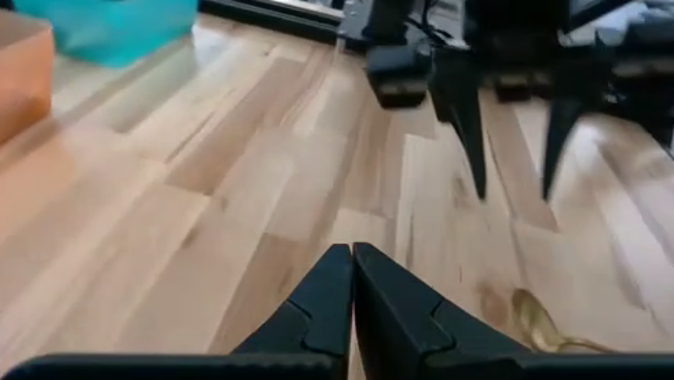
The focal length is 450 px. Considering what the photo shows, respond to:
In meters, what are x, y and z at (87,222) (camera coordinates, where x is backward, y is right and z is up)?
(-0.266, -0.154, -0.020)

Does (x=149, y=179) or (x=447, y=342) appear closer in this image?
(x=447, y=342)

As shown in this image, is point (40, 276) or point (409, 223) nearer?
point (40, 276)

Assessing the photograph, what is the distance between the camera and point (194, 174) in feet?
1.072

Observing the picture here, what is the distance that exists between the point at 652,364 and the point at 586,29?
2.061ft

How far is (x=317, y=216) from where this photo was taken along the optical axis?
1.041 feet

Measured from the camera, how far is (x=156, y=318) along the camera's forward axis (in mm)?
225

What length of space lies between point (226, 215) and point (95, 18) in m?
0.252

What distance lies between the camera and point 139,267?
24.8cm

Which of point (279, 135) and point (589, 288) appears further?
point (279, 135)

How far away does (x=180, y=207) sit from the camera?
0.967ft

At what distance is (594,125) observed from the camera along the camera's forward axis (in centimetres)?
57.2

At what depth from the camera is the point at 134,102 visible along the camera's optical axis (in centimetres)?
39.0

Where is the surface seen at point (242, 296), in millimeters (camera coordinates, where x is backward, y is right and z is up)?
(-248, -53, -60)

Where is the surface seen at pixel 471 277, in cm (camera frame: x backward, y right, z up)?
(-30.2, 8.9, -5.8)

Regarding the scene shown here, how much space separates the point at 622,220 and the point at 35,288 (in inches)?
17.51

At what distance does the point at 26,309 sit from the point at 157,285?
2.46 inches

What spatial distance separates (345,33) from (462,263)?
39.3 cm

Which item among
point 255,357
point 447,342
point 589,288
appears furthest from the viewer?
point 589,288

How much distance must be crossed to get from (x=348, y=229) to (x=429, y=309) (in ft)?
0.800

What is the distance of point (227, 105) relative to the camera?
42.1cm

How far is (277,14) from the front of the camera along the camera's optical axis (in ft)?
2.045

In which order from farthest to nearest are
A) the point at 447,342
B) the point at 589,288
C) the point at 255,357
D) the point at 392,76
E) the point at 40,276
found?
1. the point at 589,288
2. the point at 392,76
3. the point at 40,276
4. the point at 447,342
5. the point at 255,357
